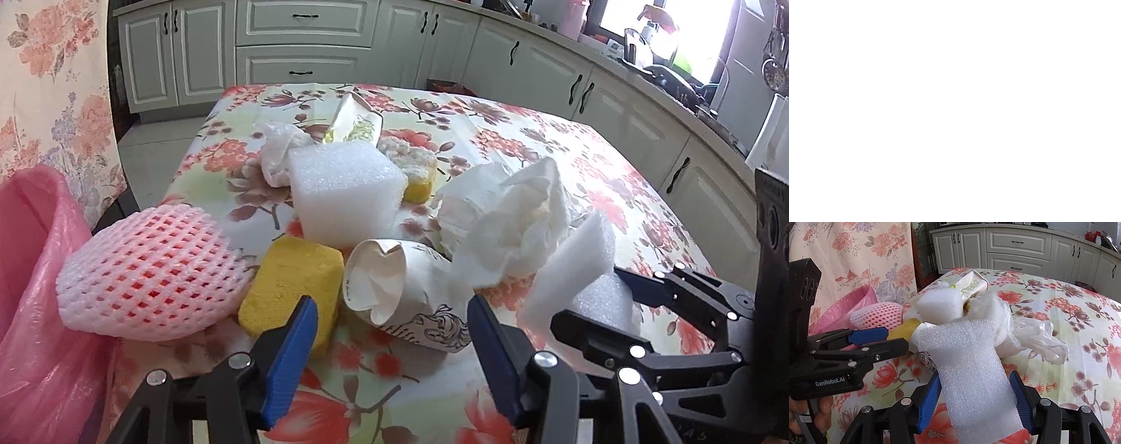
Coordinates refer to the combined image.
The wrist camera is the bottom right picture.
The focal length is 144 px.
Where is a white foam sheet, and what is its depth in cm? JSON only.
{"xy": [973, 383], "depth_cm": 10.3}
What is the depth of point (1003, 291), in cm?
34.9
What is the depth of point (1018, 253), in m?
1.34
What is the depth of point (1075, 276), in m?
1.21
